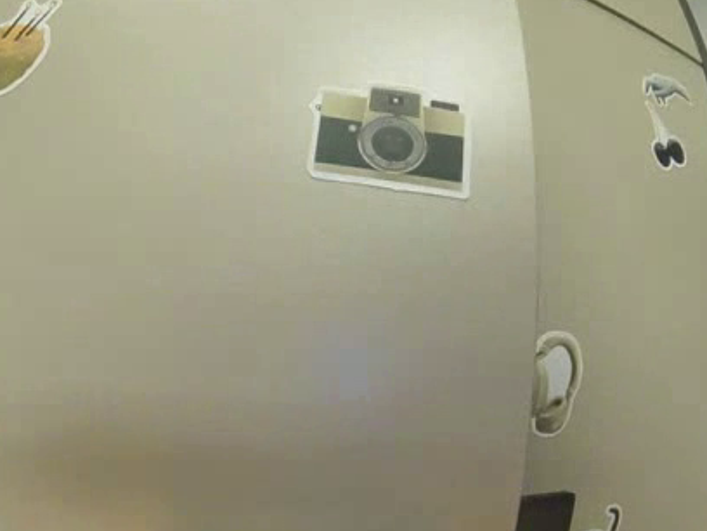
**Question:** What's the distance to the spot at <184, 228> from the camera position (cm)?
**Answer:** About 14.9 cm

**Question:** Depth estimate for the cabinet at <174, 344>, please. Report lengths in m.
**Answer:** About 0.141 m

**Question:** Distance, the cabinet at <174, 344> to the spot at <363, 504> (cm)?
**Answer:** About 7.2 cm

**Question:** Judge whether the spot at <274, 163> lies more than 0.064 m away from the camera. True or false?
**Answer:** True

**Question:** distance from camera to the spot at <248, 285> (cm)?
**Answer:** About 14.9 cm

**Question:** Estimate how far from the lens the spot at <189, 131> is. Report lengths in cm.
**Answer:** About 15.7 cm

